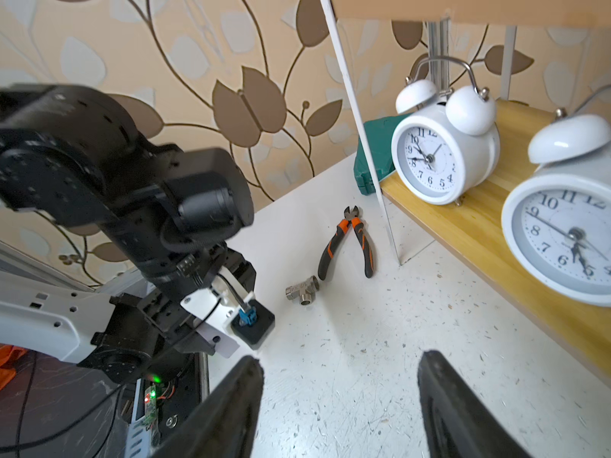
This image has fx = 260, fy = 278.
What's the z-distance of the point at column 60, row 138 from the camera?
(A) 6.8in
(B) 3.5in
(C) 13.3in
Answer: A
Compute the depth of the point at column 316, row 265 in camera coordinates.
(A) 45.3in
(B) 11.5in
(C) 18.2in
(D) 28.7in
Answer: C
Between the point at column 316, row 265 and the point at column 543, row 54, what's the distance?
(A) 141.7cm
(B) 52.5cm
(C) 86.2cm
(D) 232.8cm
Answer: B
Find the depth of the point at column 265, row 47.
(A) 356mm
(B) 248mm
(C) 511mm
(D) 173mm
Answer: C
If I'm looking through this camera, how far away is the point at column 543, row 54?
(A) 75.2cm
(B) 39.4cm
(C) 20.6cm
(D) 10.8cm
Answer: B
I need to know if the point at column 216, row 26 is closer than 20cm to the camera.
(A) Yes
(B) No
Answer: B
